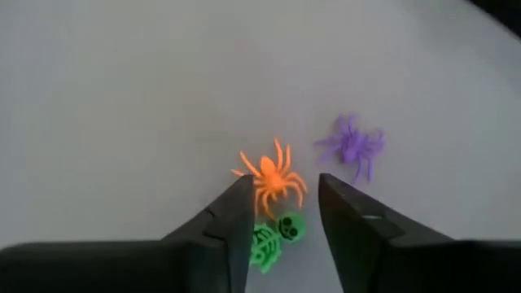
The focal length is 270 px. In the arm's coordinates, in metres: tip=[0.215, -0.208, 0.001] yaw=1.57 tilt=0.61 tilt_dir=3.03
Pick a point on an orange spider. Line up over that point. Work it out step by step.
Orange spider: at (272, 181)
Where the gripper would land: (281, 193)
Gap right in the image: about -0.004 m
Gap up in the image: about 0.005 m
Image right, in the arm's axes = (cos(yaw), sin(yaw)) = (cos(1.57), sin(1.57)) = (0.001, 1.000)
Image up, in the arm's axes = (-sin(yaw), cos(yaw)) = (-1.000, 0.001)
Move = gap right * image right + gap up * image up = -0.004 * (0.001, 1.000) + 0.005 * (-1.000, 0.001) = (-0.005, -0.004) m
New position = tip + move = (0.215, -0.208) + (-0.005, -0.004) = (0.210, -0.212) m
Distance to move = sqrt((-0.005)^2 + (-0.004)^2) = 0.006 m
Already lined up (within 0.02 m)? 0.006 < 0.02, so yes
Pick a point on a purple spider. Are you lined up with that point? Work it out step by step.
Purple spider: at (352, 142)
Where the gripper would land: (281, 193)
Gap right in the image: about 0.035 m
Gap up in the image: about 0.024 m
Image right, in the arm's axes = (cos(yaw), sin(yaw)) = (cos(1.57), sin(1.57)) = (0.001, 1.000)
Image up, in the arm's axes = (-sin(yaw), cos(yaw)) = (-1.000, 0.001)
Move = gap right * image right + gap up * image up = 0.035 * (0.001, 1.000) + 0.024 * (-1.000, 0.001) = (-0.024, 0.035) m
New position = tip + move = (0.215, -0.208) + (-0.024, 0.035) = (0.191, -0.173) m
Distance to move = sqrt((-0.024)^2 + 0.035^2) = 0.042 m
Lined up (within 0.02 m)? 0.042 >= 0.02, so no
